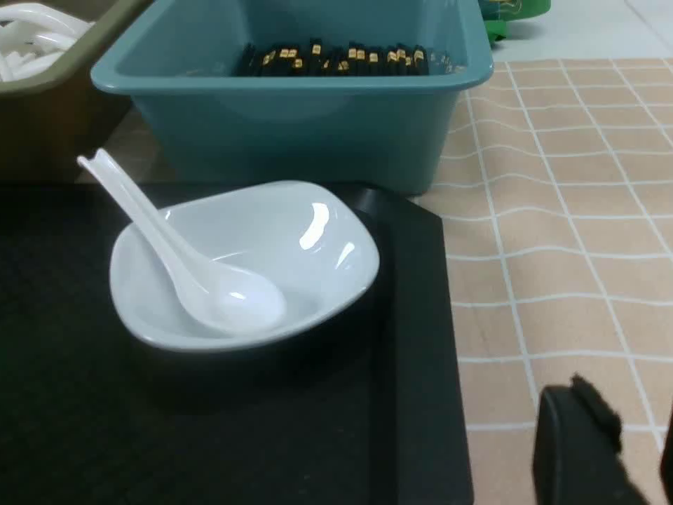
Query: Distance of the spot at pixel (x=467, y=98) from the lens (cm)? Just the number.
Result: 53.6
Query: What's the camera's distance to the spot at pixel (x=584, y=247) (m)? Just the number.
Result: 0.361
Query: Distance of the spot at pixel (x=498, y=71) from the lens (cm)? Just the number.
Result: 58.2
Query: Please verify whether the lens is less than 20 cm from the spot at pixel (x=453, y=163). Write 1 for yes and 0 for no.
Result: 0
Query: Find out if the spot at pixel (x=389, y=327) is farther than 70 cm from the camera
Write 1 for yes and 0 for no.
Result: 0
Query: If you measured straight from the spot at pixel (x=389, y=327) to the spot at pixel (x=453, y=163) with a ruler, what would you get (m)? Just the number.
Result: 0.195
